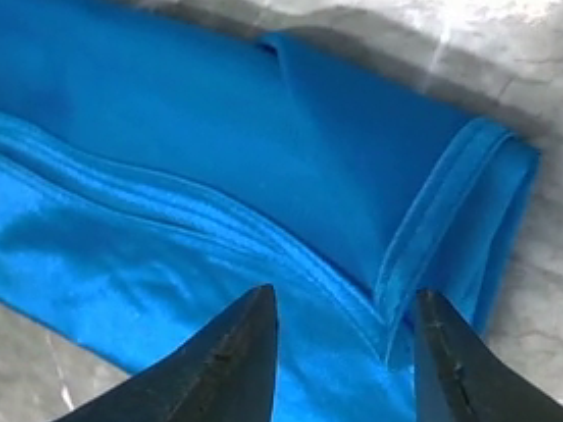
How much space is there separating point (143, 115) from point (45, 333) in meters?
0.190

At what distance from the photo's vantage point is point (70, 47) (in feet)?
0.761

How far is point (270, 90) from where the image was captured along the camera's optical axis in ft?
0.648

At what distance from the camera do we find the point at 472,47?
0.570 ft

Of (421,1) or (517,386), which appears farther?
(421,1)

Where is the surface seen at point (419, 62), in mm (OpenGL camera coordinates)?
(32, 35, -184)

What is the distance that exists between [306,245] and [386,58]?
0.059m

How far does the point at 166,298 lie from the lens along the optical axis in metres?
0.298

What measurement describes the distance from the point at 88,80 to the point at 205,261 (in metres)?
0.071

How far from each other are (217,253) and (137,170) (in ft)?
0.121

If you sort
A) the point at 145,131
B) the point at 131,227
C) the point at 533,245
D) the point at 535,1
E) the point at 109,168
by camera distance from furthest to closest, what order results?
the point at 131,227 → the point at 109,168 → the point at 145,131 → the point at 533,245 → the point at 535,1

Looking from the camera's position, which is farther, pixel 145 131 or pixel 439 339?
pixel 145 131

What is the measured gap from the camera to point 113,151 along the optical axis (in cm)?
25.3

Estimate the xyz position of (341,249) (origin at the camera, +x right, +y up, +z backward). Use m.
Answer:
(0.016, -0.010, -0.213)

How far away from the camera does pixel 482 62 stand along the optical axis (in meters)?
0.174

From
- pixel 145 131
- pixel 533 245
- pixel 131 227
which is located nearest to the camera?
pixel 533 245

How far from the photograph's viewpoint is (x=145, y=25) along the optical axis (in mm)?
214

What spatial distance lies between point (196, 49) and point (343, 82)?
0.155ft

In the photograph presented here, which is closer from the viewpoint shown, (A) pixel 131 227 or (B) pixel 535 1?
(B) pixel 535 1

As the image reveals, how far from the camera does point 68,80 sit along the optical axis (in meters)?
0.242

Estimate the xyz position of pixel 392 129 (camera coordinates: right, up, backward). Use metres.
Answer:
(0.024, 0.017, -0.169)

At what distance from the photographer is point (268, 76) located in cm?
19.6
